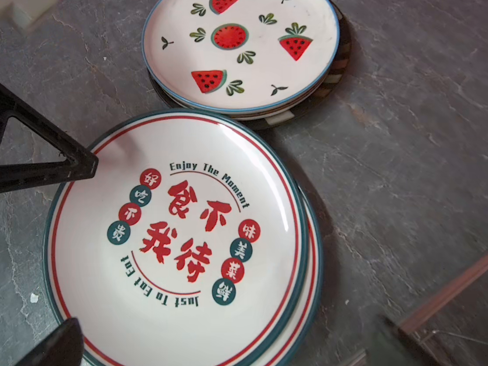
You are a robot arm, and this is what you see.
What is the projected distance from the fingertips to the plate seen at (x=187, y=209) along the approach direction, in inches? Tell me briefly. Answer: 5.9in in the pointing direction.
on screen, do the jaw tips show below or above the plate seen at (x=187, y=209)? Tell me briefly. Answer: The jaw tips appear below the plate seen at (x=187, y=209) in the shot.
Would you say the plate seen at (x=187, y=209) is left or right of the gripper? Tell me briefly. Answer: Left, I think.
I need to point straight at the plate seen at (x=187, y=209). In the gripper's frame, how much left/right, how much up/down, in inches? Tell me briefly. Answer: Move 1.0in to the left and 2.2in down.
